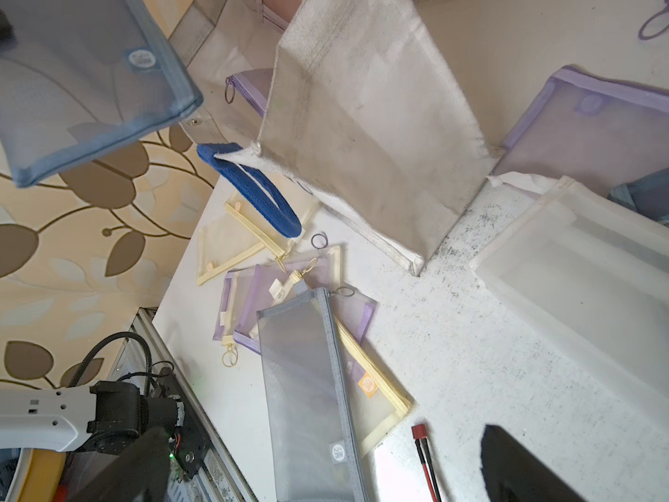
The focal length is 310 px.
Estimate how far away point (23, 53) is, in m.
0.190
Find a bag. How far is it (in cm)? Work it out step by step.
Location: (598, 131)
Edges: (616, 185), (636, 85)
Size in the image = √((636 - 616)² + (185 - 85)²) = 102 px
Actual size ≈ 8.4 cm
Distance from the camera = focal length · actual size / size in the image = 310 · 8.4 / 102 = 25.5 cm
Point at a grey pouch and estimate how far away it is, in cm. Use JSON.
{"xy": [318, 475], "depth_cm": 35.0}
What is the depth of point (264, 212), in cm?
29.5
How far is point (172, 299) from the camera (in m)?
0.701
